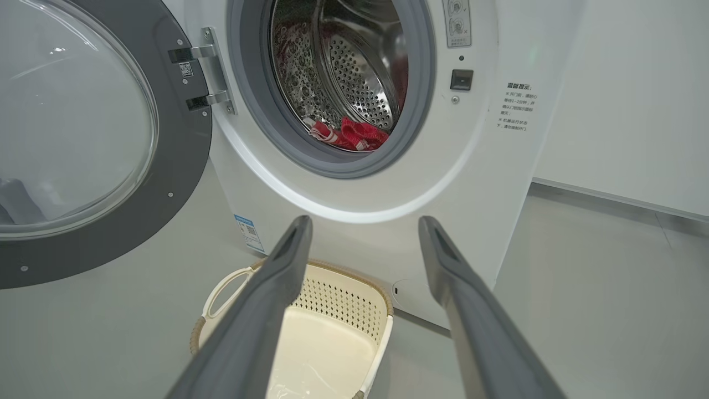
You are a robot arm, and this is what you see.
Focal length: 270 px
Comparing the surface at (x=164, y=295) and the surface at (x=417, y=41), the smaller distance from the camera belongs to the surface at (x=417, y=41).
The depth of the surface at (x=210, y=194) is 96 cm.
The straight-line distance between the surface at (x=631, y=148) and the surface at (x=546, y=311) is 49 cm.
